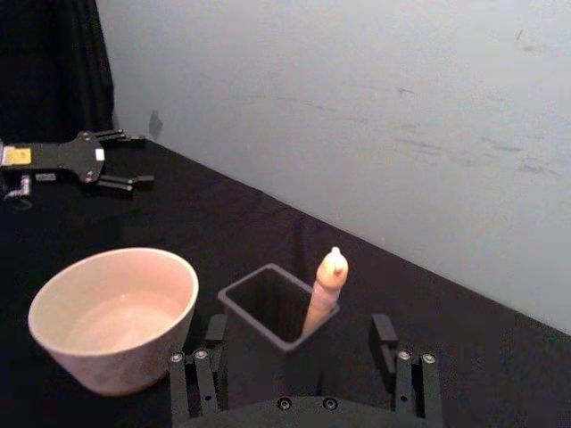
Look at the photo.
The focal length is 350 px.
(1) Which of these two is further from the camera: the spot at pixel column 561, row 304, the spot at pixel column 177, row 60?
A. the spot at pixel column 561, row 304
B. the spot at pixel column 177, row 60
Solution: B. the spot at pixel column 177, row 60
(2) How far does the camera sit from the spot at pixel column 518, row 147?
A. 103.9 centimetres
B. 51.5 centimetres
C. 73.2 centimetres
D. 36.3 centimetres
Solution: D. 36.3 centimetres
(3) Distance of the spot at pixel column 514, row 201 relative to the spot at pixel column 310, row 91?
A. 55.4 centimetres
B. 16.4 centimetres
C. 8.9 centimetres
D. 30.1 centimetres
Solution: D. 30.1 centimetres
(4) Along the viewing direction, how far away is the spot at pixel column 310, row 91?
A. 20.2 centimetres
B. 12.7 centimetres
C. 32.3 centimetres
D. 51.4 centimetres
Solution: D. 51.4 centimetres
